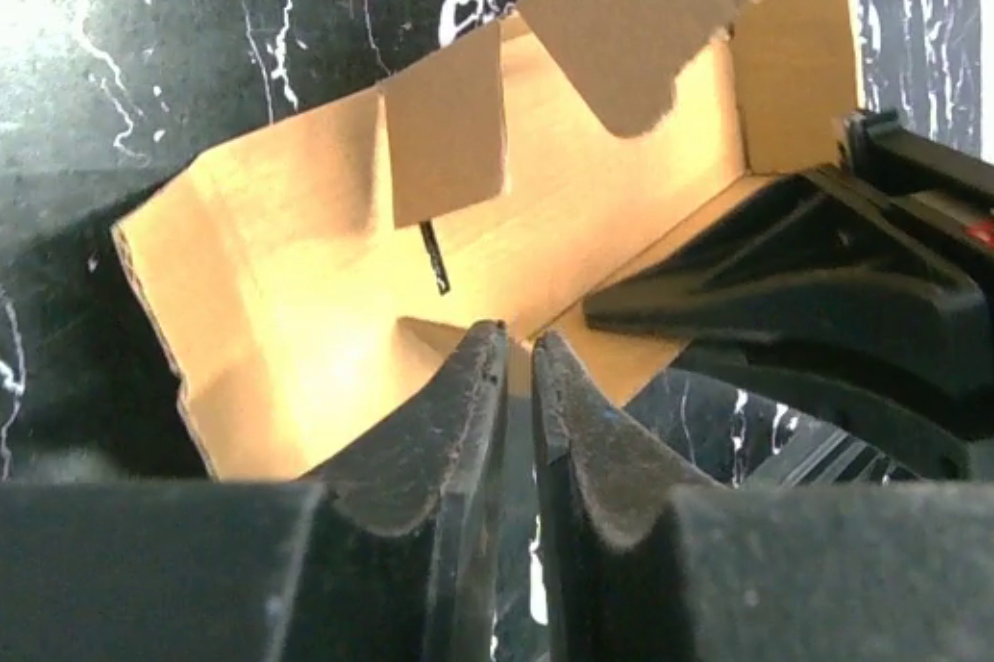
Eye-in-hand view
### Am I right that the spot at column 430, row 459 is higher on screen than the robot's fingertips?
No.

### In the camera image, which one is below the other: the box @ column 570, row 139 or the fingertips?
The fingertips.

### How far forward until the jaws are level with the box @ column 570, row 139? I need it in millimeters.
116 millimeters.

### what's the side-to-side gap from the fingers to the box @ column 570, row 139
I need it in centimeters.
Right by 1.6 centimeters.

